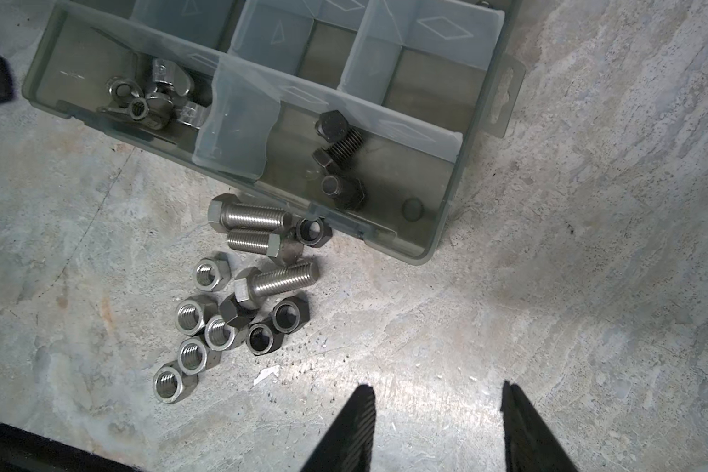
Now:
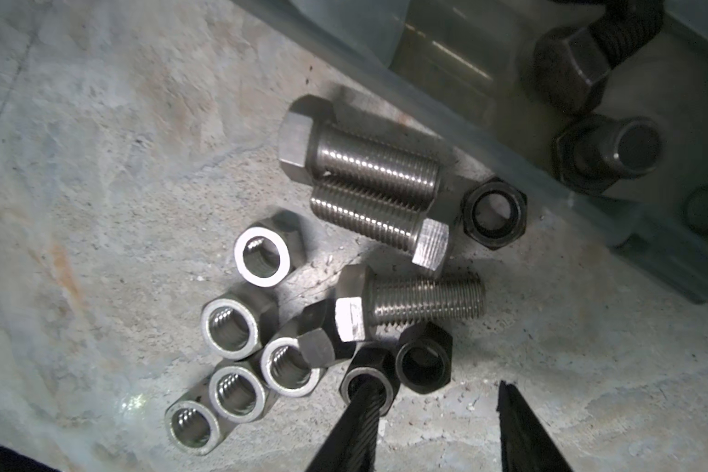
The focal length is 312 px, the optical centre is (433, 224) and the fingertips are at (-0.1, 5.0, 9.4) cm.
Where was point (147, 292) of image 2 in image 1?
[149, 313]
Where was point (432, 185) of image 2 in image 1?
[279, 222]
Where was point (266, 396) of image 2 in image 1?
[207, 354]
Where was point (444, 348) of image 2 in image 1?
[297, 305]
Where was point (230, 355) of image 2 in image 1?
[188, 333]
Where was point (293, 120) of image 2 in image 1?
[214, 203]
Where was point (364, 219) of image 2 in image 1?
[250, 244]
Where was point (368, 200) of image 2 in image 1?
[251, 234]
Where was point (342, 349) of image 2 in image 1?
[243, 313]
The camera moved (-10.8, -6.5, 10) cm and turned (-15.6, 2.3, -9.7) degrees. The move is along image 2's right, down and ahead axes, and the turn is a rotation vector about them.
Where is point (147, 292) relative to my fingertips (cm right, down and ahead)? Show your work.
Same point in image 1: (149, 313)
Lens distortion: small
Without the rotation = (149, 313) rotated by (15.6, -2.3, 9.7) degrees = (127, 177)
Parallax in y = 177 - 292 = -115 px
Pixels from centre = 177 - 224 = -47 px
Depth = (focal length × move down - pixels from centre × move ahead) / parallax = (312 × (-6.5) - (-47) × 10) / (-115) = (-2028 - (-470)) / (-115) = -1558 / (-115) = 13.5 cm
Right of the camera ≈ -12.4 cm
Down from the camera ≈ 2.8 cm
From the fingertips = (right, down, depth) - fingertips = (-12.4, 2.8, 13.5) - (-0.1, 5.0, 9.4) = (-12.3, -2.2, 4.1) cm
Would the fingertips close on that exact spot? no
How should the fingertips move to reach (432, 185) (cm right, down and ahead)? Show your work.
Same point in image 1: (279, 222)
Lens distortion: small
Without the rotation = (279, 222) rotated by (15.6, -2.3, 9.7) degrees = (265, 104)
Parallax in x = 265 - 432 = -167 px
Pixels from centre = 265 - 433 = -168 px
Depth = (focal length × move right - pixels from centre × move ahead) / parallax = (312 × (-10.8) - (-168) × 10) / (-167) = (-3369.6 - (-1680)) / (-167) = -1689.6 / (-167) = 10.1 cm
Right of the camera = (x - centre x) × depth / focal length = (432 - 433) × 10.1 / 312 = 0.0 cm
Down from the camera = (y - centre y) × depth / focal length = (185 - 224) × 10.1 / 312 = -1.3 cm
From the fingertips = (right, down, depth) - fingertips = (0.0, -1.3, 10.1) - (-0.1, 5.0, 9.4) = (0.1, -6.3, 0.7) cm
Would the fingertips close on that exact spot? no
